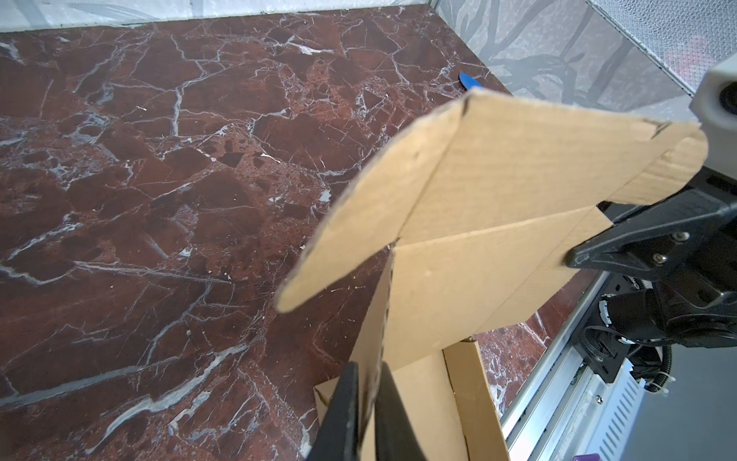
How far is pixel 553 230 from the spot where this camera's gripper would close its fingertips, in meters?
0.13

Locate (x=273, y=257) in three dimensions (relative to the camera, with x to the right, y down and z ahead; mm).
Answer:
(-112, 31, 308)

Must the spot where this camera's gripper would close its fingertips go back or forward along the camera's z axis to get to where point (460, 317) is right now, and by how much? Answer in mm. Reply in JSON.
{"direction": "forward", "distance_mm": 81}

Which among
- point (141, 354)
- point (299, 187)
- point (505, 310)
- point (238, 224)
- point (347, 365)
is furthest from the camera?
point (299, 187)

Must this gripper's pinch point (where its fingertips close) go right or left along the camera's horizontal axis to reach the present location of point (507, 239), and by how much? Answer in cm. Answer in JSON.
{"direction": "right", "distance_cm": 6.7}

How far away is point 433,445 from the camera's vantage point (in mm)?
239

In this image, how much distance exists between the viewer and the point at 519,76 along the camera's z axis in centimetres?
65.7

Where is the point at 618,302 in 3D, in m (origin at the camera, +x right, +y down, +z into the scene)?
(0.381, 0.103, 0.391)

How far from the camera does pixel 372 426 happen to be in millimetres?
87

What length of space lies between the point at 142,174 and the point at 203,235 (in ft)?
0.34

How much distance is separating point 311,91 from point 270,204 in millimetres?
218

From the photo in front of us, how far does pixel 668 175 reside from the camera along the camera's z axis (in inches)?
5.66

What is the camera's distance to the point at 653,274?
184 mm

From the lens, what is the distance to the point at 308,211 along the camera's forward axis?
1.135 feet

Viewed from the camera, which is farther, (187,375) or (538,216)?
(187,375)

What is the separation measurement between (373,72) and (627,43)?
0.49m

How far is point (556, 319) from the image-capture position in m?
0.39

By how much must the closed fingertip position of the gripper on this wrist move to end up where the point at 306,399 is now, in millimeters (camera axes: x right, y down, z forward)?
(-61, 109, 166)

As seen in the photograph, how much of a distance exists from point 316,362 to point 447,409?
0.462 ft

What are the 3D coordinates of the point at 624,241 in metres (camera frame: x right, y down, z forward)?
(0.169, 0.007, 0.170)

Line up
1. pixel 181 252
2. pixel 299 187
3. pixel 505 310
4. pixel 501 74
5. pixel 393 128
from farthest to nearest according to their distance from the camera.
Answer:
pixel 501 74 > pixel 393 128 > pixel 299 187 > pixel 181 252 > pixel 505 310

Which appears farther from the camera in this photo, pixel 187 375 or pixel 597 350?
pixel 597 350

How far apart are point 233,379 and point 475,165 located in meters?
0.28

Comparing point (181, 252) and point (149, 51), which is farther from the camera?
point (149, 51)

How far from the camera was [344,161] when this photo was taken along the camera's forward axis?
39.8 cm

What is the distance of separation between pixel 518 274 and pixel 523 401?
0.26 m

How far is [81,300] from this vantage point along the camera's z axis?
0.24 meters
